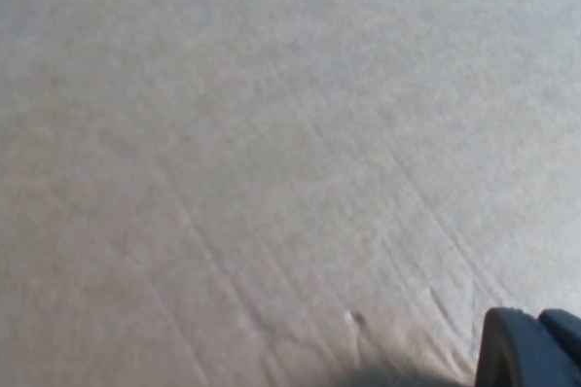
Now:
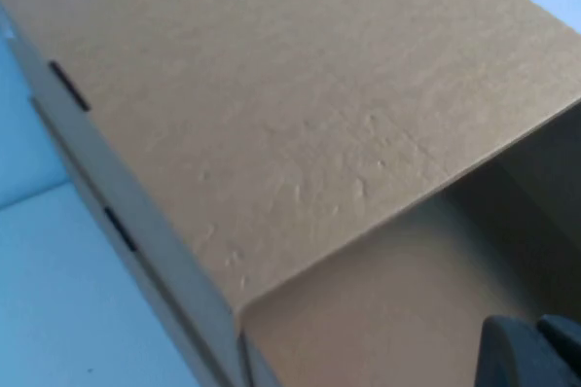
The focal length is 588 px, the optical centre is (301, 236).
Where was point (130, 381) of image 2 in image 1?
out of view
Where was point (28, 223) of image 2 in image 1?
out of view
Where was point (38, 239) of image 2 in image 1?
out of view
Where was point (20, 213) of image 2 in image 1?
out of view
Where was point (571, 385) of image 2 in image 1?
on the gripper
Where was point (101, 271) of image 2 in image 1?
out of view
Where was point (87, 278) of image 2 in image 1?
out of view
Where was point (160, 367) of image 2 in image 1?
out of view
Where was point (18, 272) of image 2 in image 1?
out of view
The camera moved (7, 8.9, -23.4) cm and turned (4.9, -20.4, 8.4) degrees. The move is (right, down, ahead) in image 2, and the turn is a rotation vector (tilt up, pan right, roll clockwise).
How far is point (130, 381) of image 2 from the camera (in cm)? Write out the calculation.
Match in image 1: out of view, so can't triangulate
Depth ≈ 53.4 cm
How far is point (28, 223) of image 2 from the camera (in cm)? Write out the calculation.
Match in image 1: out of view, so can't triangulate
Depth ≈ 62.6 cm
